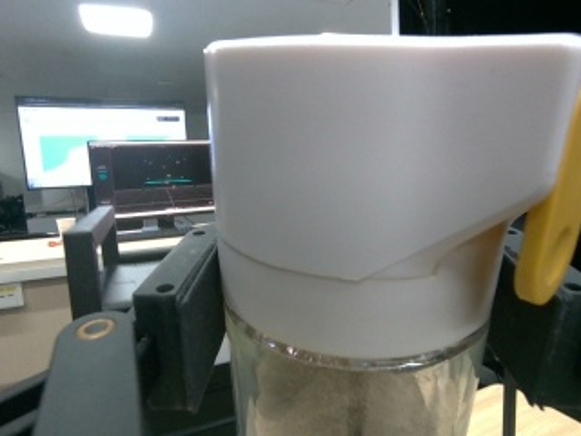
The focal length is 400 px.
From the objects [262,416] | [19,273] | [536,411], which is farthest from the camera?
[19,273]

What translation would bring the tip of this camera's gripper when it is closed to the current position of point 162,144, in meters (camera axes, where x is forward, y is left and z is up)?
(1.721, 0.594, 0.341)

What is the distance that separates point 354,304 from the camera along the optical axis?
66mm

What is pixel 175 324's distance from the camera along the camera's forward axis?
7.4cm

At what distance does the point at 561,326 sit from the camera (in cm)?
6.9

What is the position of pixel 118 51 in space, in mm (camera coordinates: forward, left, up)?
(4296, 1806, 1759)

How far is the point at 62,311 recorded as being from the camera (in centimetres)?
138.0

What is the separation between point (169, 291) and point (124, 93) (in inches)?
193.86

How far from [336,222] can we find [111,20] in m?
3.982

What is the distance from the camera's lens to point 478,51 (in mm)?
51

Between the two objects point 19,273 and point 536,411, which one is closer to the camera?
point 536,411

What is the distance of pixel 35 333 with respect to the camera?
1370mm

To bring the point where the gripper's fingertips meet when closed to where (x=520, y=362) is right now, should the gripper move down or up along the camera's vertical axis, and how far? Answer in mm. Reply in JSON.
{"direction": "down", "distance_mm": 23}

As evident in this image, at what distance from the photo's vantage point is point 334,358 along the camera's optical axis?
0.070 metres

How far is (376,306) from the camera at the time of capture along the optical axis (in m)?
0.065

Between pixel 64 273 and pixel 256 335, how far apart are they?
1496mm

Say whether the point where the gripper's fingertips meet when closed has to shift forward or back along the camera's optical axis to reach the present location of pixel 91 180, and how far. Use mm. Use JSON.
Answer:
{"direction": "forward", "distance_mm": 1661}

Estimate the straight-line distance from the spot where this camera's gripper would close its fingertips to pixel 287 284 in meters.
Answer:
0.047

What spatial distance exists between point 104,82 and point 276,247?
497.6 centimetres

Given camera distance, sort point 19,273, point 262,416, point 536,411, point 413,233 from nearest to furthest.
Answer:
point 413,233 → point 262,416 → point 536,411 → point 19,273

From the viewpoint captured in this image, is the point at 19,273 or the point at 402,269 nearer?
the point at 402,269

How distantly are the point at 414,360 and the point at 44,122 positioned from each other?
4.392m

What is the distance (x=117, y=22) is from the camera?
11.100 ft

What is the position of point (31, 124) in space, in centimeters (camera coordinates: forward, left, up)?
(372.4, 233.0, 84.5)

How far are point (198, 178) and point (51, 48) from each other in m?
3.457

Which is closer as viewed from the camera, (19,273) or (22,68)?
(19,273)

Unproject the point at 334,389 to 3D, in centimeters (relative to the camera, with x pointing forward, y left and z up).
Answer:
(7.2, -0.8, -3.2)
